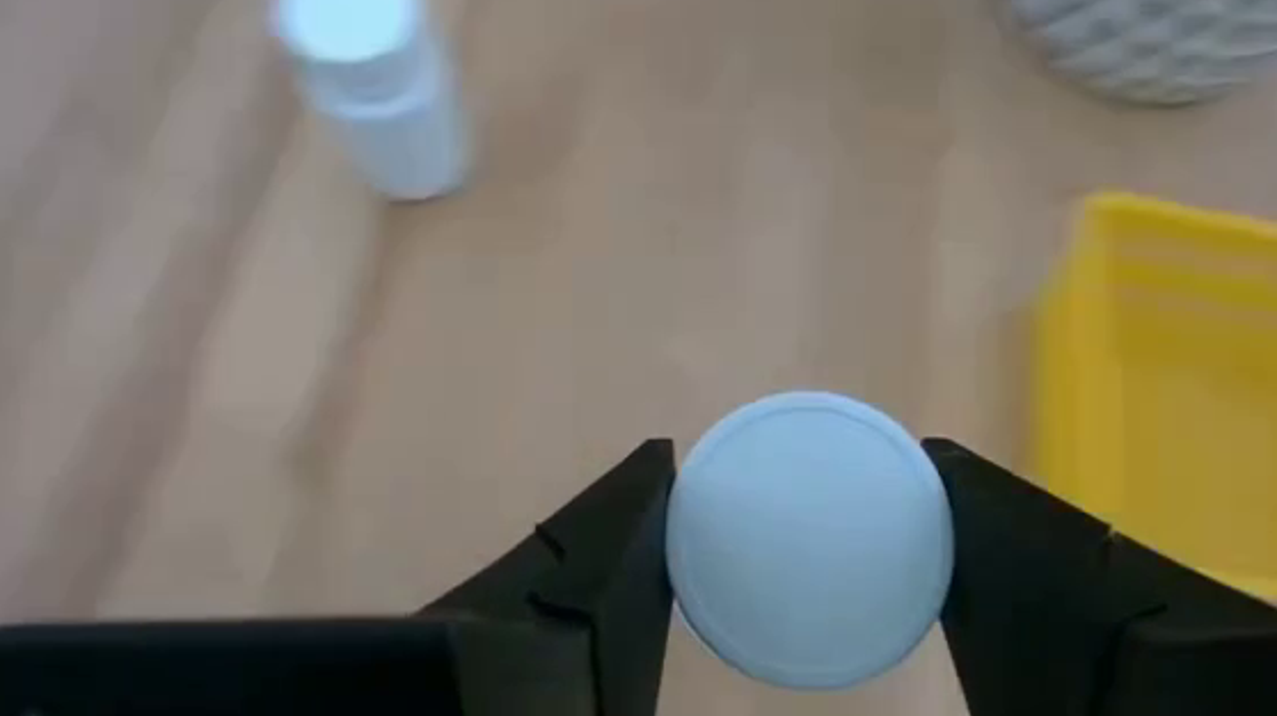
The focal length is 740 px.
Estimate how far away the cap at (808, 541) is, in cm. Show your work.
Real span ≈ 3.7 cm
Edge pixels: (808, 392), (808, 687)
Apparent span = 687 - 392 = 295 px
Distance from the camera = focal length * real span / apparent span = 740 * 3.7 / 295 = 9.3 cm
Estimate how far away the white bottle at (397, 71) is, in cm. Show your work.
Real span ≈ 4.0 cm
Edge pixels: (310, 105), (445, 53)
Apparent span = sqrt((445 - 310)^2 + (105 - 53)^2) = 145 px
Distance from the camera = focal length * real span / apparent span = 740 * 4.0 / 145 = 20.4 cm
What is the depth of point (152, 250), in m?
0.24
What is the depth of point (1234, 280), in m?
0.24
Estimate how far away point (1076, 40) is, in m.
0.29
